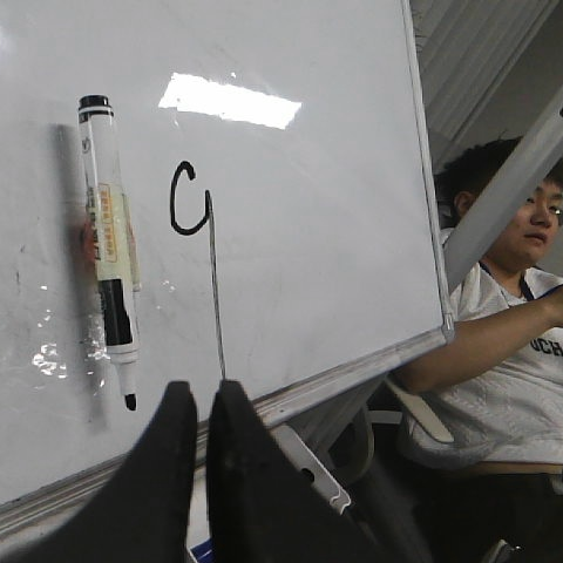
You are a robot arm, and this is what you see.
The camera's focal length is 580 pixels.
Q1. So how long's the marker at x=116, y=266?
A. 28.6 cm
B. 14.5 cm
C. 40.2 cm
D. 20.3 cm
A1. B

